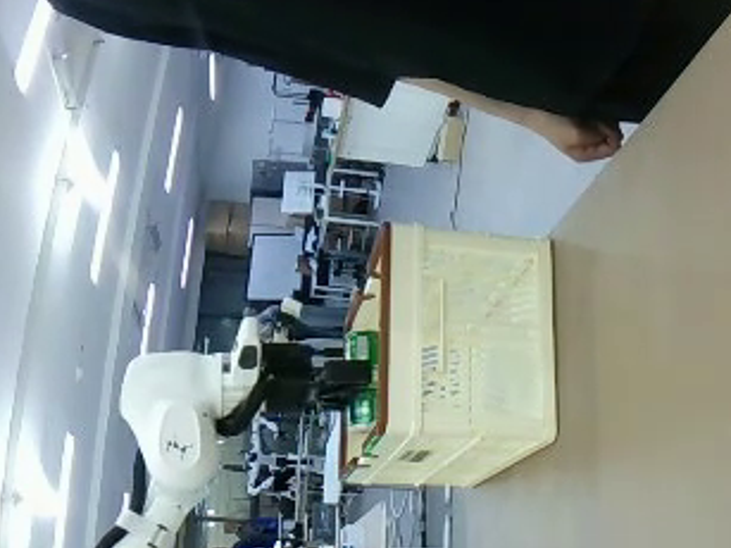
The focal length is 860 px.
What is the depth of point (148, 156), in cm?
511.0
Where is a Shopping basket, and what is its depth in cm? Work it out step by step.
Location: (460, 353)
Endpoints: (387, 354), (555, 372)
Apparent size = sqrt((555 - 387)^2 + (372 - 354)^2) = 169 px
Physical size ≈ 19.5 cm
Depth = focal length * physical size / apparent size = 860 * 19.5 / 169 = 99.2 cm
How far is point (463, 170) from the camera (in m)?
4.911
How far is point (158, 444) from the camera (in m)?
0.995
